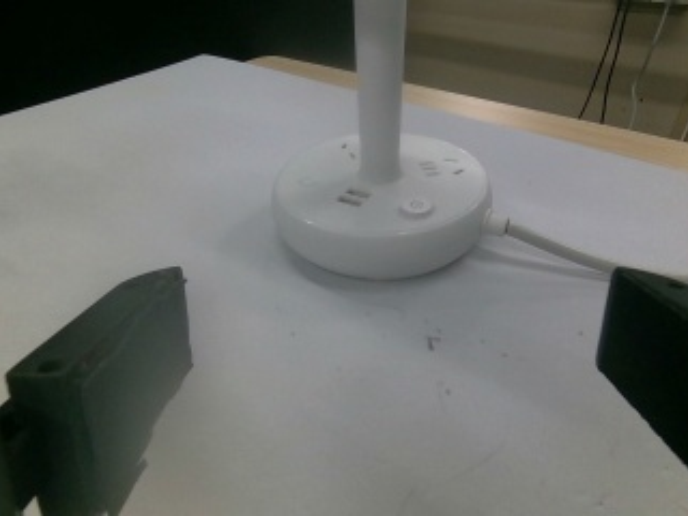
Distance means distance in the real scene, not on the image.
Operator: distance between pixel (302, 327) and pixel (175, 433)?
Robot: roughly 65 millimetres
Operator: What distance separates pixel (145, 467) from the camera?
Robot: roughly 158 millimetres
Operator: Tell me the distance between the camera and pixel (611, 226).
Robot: roughly 253 millimetres
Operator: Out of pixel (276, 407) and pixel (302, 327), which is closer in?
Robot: pixel (276, 407)
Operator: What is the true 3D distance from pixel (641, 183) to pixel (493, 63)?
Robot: roughly 1257 millimetres
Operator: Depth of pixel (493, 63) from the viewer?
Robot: roughly 1391 millimetres
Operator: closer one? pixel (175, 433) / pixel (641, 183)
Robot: pixel (175, 433)
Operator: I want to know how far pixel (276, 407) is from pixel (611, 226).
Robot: roughly 202 millimetres
